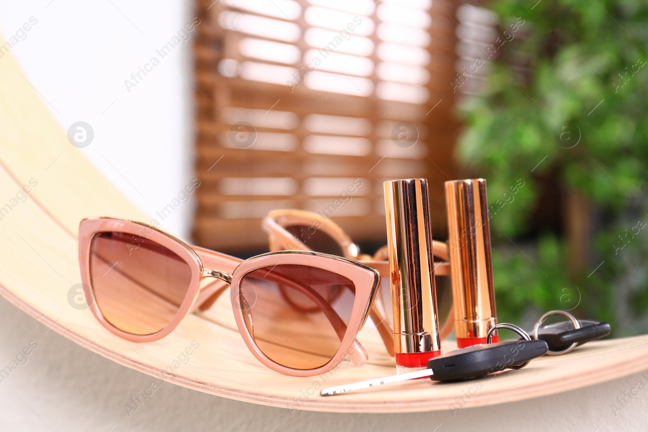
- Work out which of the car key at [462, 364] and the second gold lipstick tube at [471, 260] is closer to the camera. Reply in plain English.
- The car key is closer to the camera.
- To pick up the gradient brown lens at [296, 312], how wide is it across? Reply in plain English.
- Best guess: 49 millimeters.
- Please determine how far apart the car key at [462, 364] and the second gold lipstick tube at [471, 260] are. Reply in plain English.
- Straight line: 69 millimeters.
